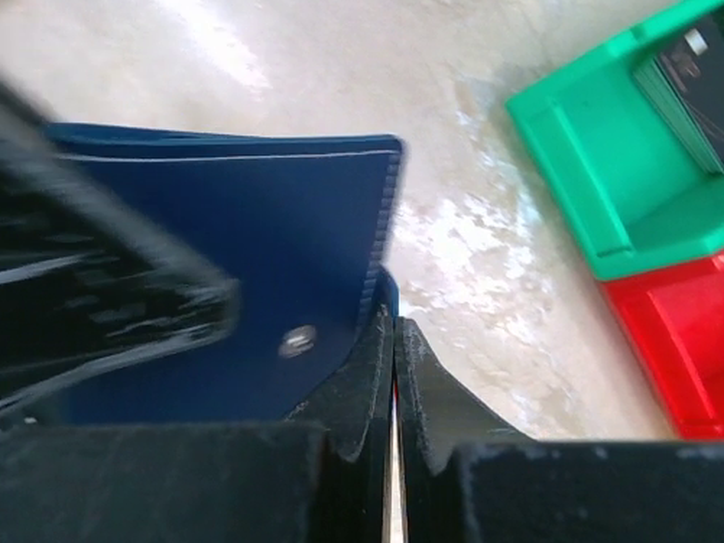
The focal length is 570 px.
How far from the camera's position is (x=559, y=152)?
30.6cm

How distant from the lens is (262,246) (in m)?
0.125

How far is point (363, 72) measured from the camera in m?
0.331

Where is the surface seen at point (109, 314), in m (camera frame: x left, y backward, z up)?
(0.046, -0.106, -0.008)

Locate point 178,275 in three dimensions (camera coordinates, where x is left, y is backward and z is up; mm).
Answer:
(35, -112, -1)

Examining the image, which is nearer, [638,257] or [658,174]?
[638,257]

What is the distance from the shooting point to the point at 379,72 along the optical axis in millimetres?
332

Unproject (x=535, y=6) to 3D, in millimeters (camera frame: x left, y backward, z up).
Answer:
(-105, -334, 161)

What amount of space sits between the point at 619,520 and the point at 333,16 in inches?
13.31

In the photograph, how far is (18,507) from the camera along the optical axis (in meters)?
0.033

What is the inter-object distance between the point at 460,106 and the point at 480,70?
0.025 metres

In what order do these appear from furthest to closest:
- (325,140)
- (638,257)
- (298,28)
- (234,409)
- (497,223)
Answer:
(497,223)
(298,28)
(638,257)
(234,409)
(325,140)

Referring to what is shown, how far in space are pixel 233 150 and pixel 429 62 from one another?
0.252m

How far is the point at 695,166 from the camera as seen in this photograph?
35.1cm

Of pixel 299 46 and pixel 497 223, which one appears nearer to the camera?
pixel 299 46

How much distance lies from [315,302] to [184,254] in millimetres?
40

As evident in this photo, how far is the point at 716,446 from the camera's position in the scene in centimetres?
3.2

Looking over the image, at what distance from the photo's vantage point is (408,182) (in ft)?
1.118

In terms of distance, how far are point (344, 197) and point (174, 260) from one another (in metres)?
0.042

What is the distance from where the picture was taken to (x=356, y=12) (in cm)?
32.7

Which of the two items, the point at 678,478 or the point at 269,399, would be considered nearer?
the point at 678,478

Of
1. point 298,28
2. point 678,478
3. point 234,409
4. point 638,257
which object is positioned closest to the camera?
point 678,478

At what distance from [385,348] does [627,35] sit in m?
0.230
